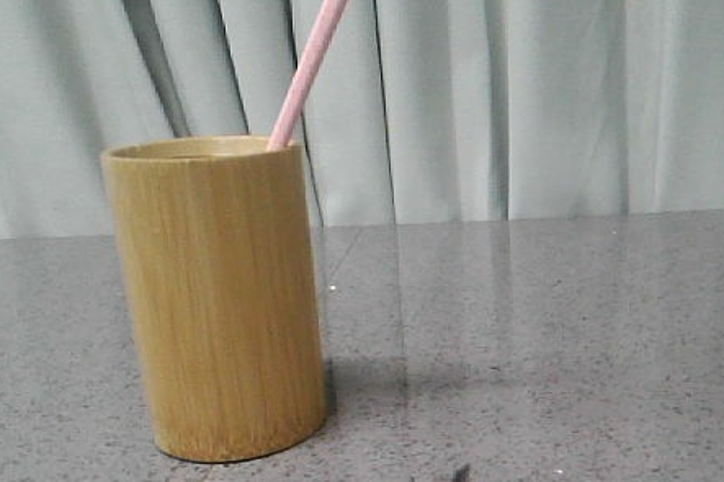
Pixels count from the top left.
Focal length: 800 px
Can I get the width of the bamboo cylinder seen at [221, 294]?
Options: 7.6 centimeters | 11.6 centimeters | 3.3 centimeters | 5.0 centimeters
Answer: 7.6 centimeters
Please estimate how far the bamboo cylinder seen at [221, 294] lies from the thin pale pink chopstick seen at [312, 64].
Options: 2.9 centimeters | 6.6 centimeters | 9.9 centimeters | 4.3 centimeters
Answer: 9.9 centimeters
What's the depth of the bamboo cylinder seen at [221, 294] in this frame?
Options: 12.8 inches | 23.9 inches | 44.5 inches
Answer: 12.8 inches
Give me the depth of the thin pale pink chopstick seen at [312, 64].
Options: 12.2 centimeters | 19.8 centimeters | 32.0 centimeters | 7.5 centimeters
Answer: 32.0 centimeters
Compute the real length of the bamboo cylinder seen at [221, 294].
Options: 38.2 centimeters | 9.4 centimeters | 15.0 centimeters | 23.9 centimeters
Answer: 15.0 centimeters
